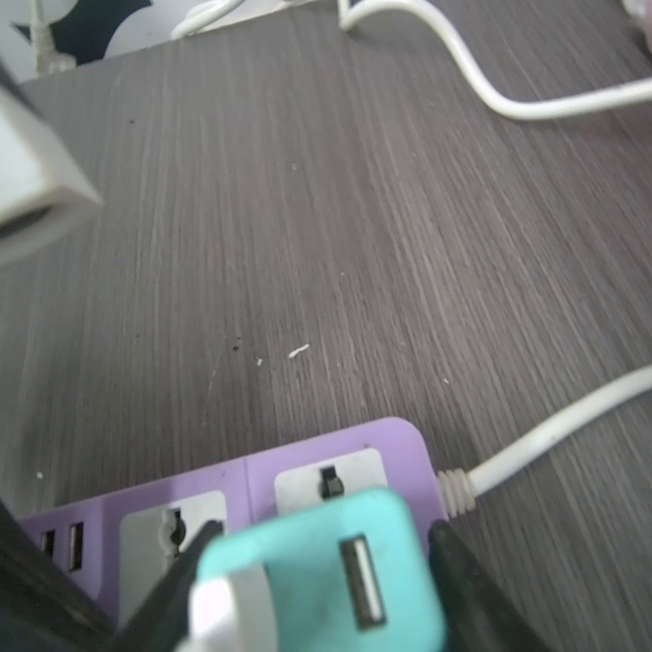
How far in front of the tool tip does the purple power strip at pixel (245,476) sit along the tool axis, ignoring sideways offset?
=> 17 mm.
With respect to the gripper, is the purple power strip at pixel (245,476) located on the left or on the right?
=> Left.
